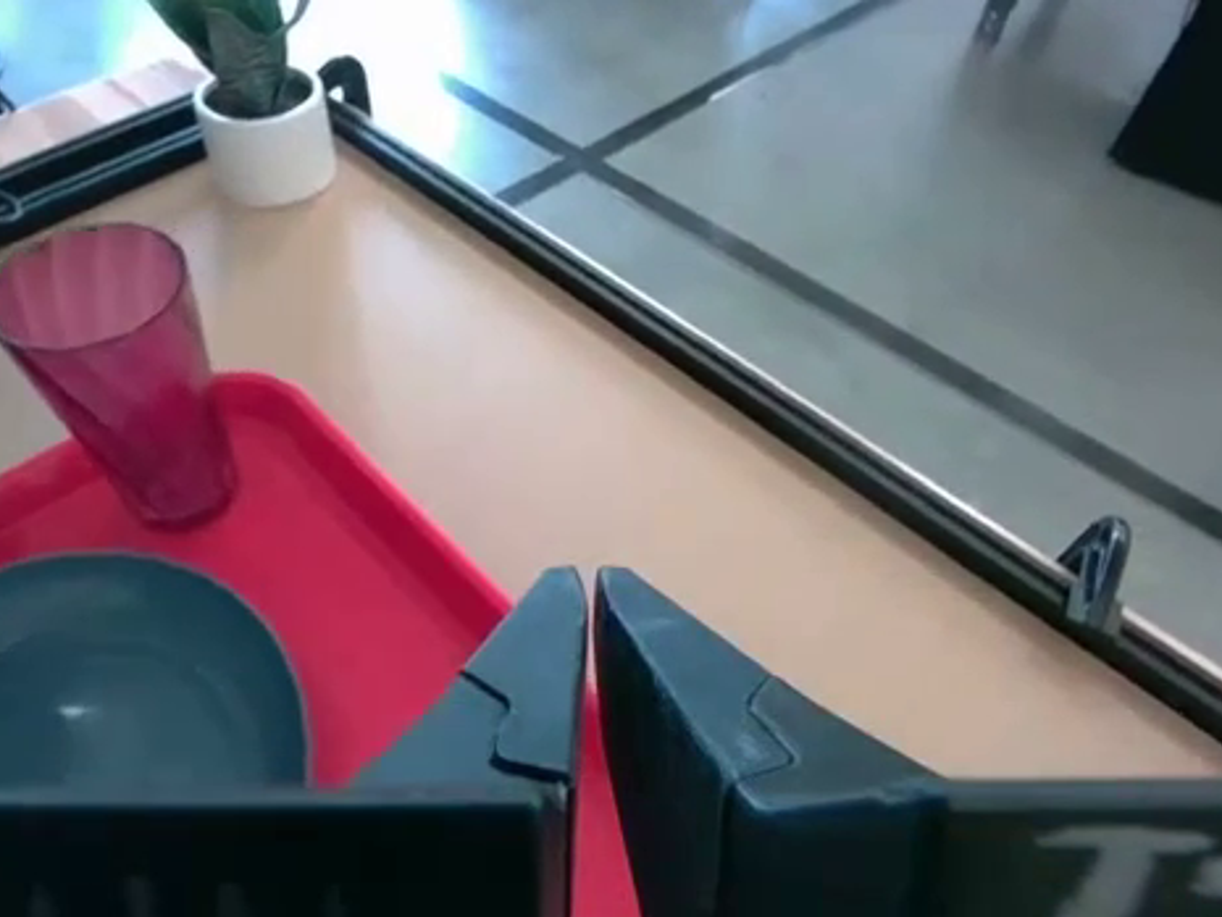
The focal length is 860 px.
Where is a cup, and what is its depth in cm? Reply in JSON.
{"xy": [88, 303], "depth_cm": 41.3}
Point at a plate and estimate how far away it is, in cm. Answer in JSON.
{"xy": [88, 673], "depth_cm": 40.8}
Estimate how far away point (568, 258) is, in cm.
62.3
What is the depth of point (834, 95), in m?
2.35
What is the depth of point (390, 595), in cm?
46.2
